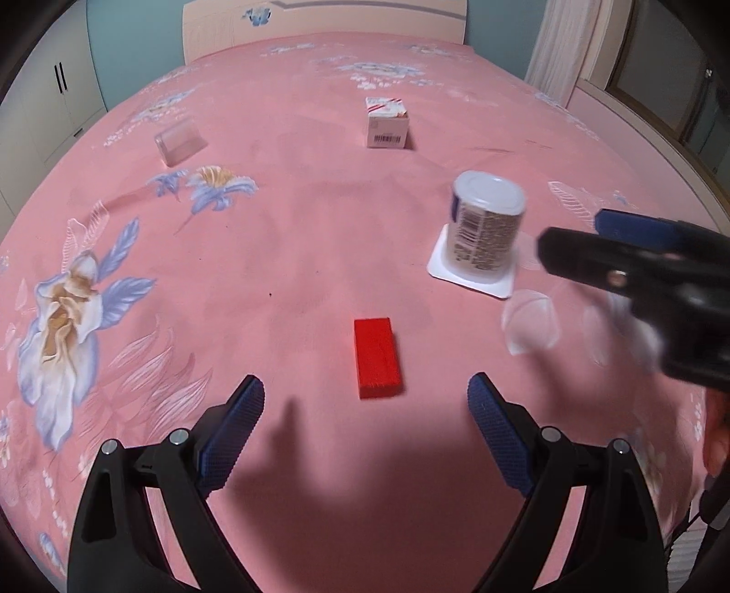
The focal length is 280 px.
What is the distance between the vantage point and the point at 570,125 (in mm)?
466

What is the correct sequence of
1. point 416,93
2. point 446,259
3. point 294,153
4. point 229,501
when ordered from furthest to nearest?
point 416,93
point 294,153
point 446,259
point 229,501

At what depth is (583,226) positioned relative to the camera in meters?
0.226

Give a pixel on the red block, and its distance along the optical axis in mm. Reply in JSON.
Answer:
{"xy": [378, 358], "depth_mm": 138}

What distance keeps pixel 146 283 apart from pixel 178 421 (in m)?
0.113

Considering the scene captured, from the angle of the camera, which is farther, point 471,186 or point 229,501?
point 471,186

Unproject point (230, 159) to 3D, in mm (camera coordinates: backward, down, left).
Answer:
(-249, -157, 151)

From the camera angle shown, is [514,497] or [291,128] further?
[291,128]

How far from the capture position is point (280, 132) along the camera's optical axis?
0.286 m

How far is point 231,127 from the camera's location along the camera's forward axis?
301 millimetres

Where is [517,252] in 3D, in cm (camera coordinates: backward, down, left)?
(-19.9, -4.1, -11.9)

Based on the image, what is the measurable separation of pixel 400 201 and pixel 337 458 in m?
0.196

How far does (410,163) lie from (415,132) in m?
0.084

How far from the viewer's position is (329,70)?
1.595 feet

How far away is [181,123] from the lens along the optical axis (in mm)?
242

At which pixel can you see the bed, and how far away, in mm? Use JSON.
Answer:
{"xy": [297, 237], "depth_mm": 195}

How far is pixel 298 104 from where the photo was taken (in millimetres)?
345

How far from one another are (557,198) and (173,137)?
0.471 metres

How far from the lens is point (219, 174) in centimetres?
22.3
